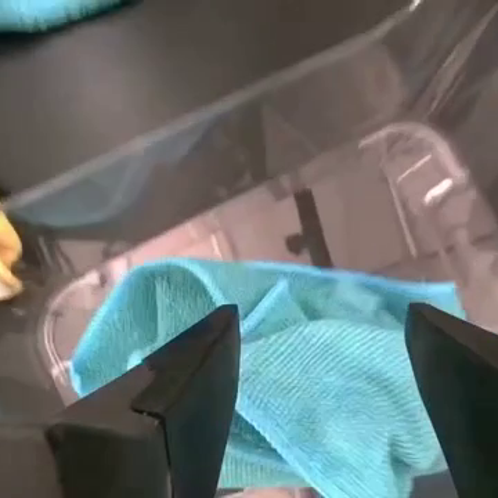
Please report the left/right offset of the turquoise towel at x=329, y=428 from the gripper. Answer in m. Right by 0.009 m
Relative to where the hand is now, is the cloth at x=7, y=20 left or right? Left
How far is the turquoise towel at x=329, y=428 beyond where the jaws currently end, along the gripper axis, in m? 0.042 m
